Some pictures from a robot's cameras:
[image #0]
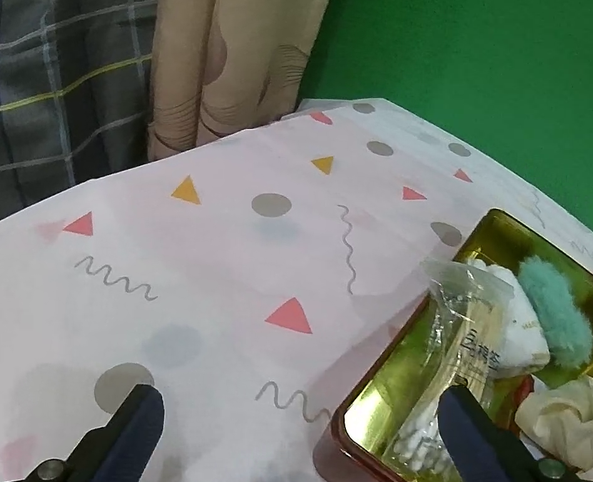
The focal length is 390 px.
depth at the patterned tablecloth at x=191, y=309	219 mm
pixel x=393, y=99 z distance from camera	544 mm
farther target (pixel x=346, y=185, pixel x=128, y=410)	pixel x=346, y=185
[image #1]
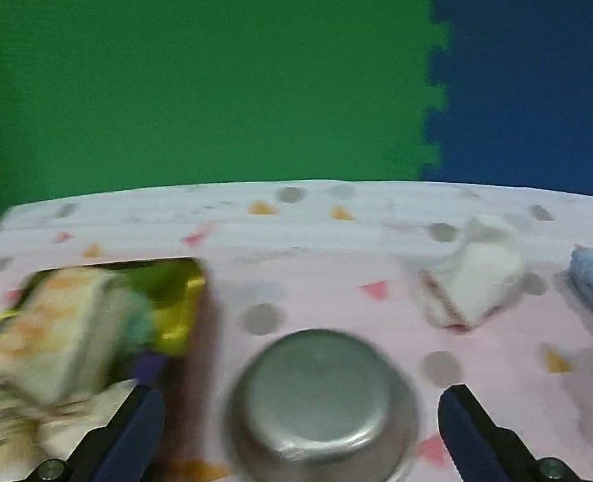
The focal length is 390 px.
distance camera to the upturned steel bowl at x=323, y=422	181 mm
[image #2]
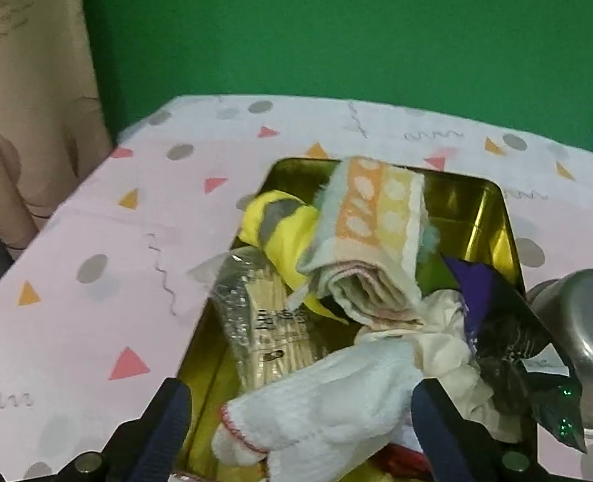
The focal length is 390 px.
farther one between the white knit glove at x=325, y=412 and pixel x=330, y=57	pixel x=330, y=57
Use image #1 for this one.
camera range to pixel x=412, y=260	336 mm
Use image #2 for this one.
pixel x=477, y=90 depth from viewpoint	399 mm
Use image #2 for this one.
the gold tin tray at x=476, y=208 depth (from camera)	279 mm
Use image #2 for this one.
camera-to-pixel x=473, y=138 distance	391 mm
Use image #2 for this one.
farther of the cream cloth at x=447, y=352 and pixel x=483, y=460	the cream cloth at x=447, y=352
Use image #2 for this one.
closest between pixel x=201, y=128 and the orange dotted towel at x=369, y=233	the orange dotted towel at x=369, y=233
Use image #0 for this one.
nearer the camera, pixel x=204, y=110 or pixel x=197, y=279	pixel x=197, y=279
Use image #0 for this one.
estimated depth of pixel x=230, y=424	172 mm
